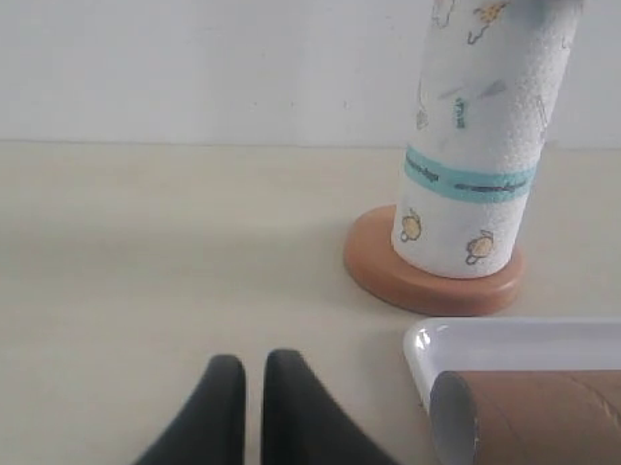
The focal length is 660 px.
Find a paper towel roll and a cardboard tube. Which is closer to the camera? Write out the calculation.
Paper towel roll: at (503, 27), depth ≈ 34.3 cm
Cardboard tube: at (503, 424), depth ≈ 29.7 cm
Depths: 29.7 < 34.3
Closer: cardboard tube
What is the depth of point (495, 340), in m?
0.425
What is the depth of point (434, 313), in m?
0.447
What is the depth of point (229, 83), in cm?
64.7
